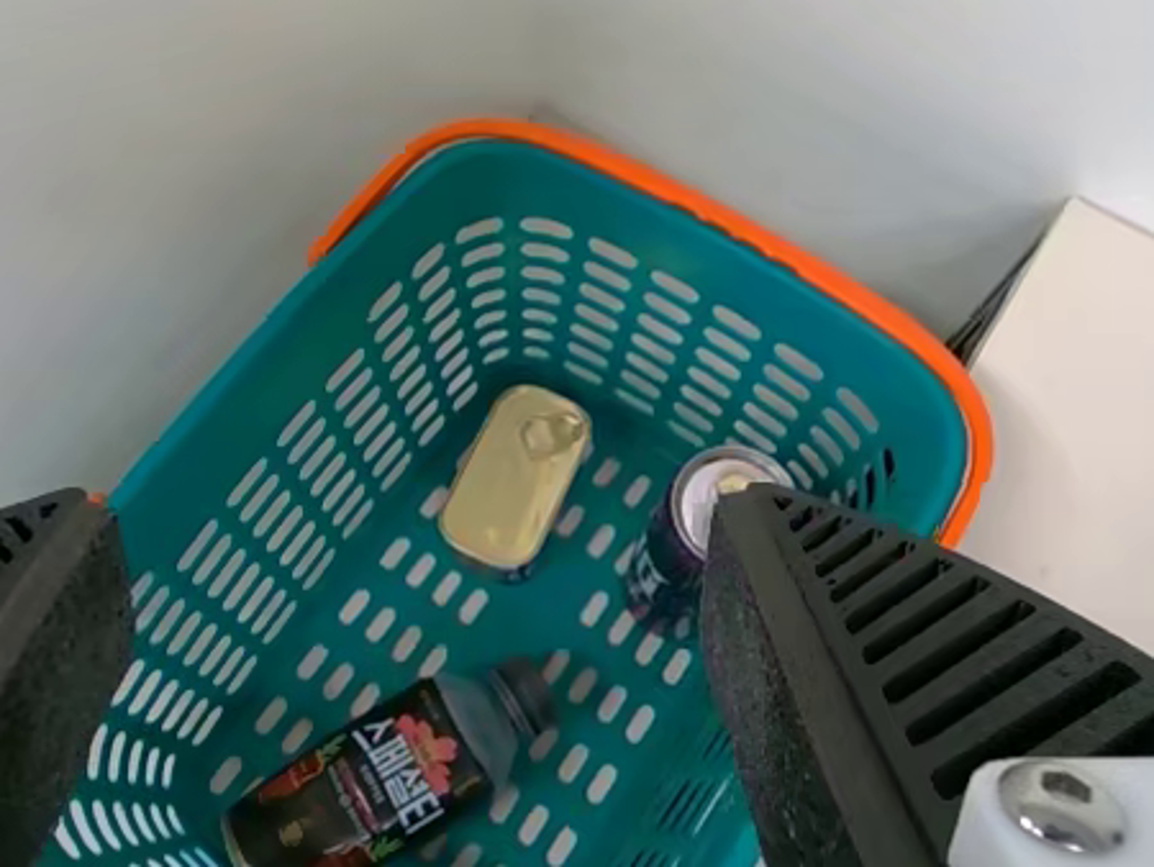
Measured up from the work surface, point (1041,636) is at 31.8 centimeters.
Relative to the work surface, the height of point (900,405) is 2.0 centimeters.
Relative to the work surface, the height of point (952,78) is 2.5 centimeters.
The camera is 40.3 centimeters above the work surface.
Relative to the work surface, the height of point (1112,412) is 0.0 centimeters.
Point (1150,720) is 32.5 centimeters above the work surface.
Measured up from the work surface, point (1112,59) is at 7.2 centimeters.
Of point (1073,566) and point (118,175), point (1073,566) is lower.
